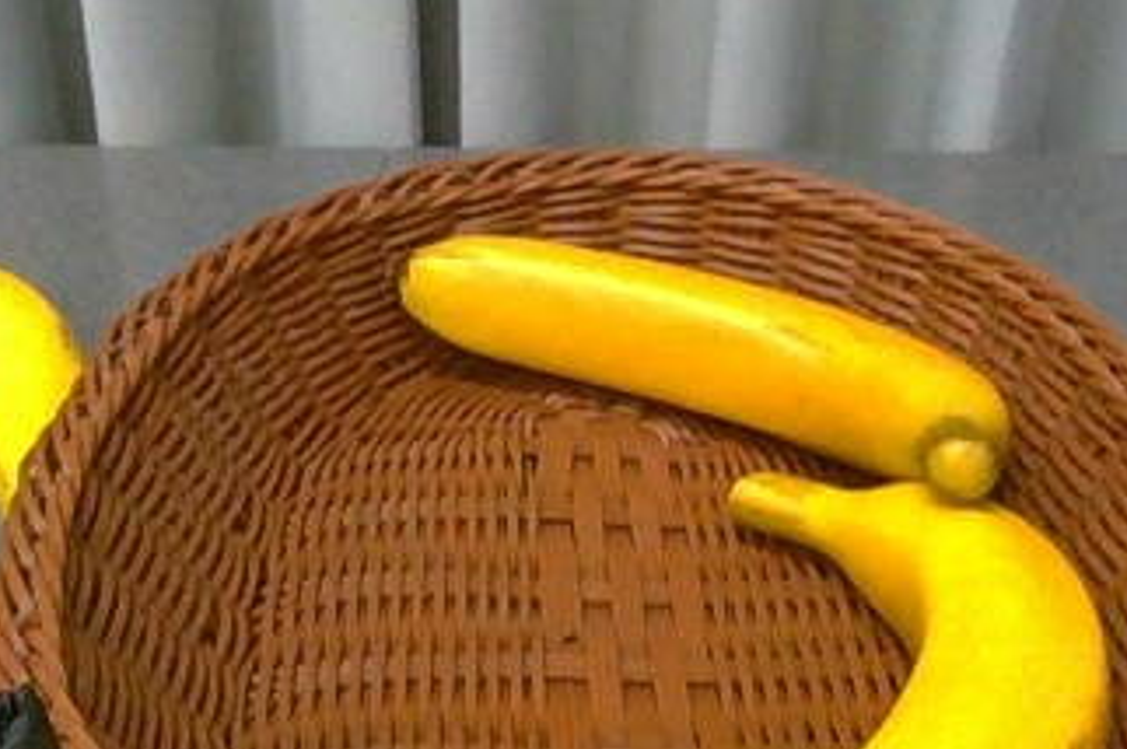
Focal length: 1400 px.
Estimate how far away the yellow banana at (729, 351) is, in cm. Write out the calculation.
True size ~ 17.3 cm
Endpoints: (414, 256), (1011, 436)
Apparent size = sqrt((1011 - 414)**2 + (436 - 256)**2) = 624 px
Depth = focal length * true size / apparent size = 1400 * 17.3 / 624 = 38.8 cm
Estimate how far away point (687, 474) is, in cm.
38.1
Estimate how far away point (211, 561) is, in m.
0.329
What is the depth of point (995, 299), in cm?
37.1
